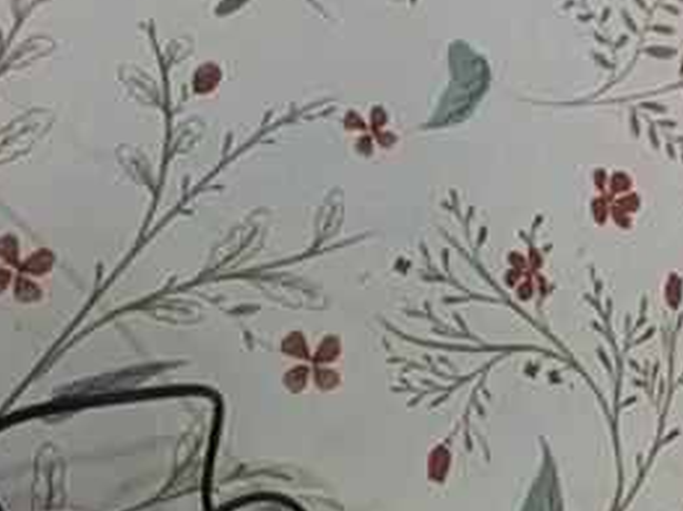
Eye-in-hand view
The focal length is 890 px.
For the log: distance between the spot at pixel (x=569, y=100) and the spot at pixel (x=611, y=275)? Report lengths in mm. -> 47 mm
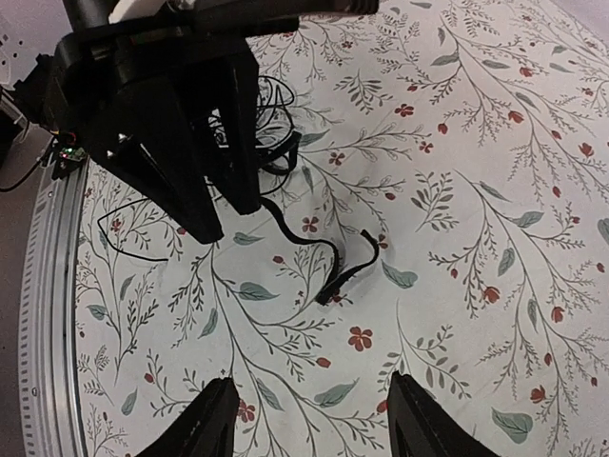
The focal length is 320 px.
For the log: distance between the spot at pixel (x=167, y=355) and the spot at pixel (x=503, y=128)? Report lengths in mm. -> 341 mm
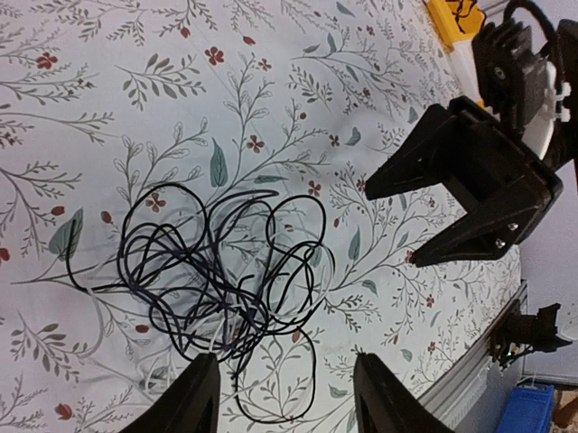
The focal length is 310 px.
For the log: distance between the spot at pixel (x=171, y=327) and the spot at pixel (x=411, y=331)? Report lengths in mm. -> 260 mm
